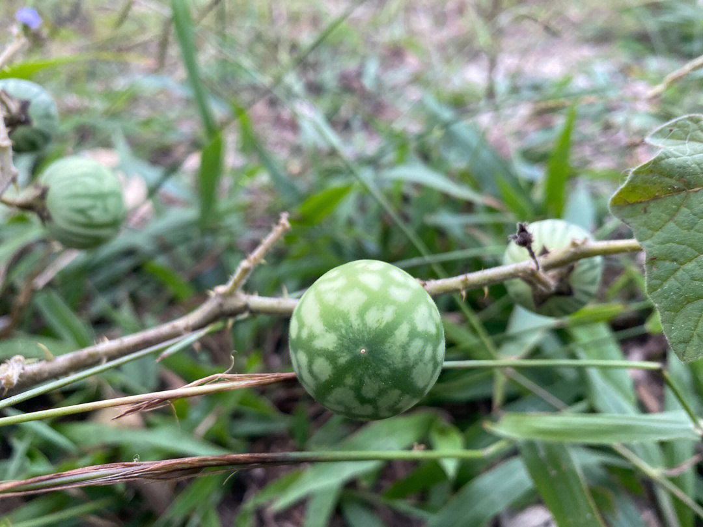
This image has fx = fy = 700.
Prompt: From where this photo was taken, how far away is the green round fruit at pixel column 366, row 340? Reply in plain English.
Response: It's roughly 11.1cm from the lens.

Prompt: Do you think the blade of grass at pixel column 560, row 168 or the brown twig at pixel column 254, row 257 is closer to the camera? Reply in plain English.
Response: Closer: the brown twig

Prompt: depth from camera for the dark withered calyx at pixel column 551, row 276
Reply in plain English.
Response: It's 13.9cm away.

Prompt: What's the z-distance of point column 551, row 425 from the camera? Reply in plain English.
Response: It's 17.3cm away.

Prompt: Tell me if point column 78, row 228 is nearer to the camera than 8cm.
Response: No

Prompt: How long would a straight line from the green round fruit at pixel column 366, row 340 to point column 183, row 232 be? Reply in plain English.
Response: I get 17.0cm.

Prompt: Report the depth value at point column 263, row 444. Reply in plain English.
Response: Approximately 22.3cm.

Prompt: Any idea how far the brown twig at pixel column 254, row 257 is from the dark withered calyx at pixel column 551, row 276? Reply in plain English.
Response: I get 5.8cm.

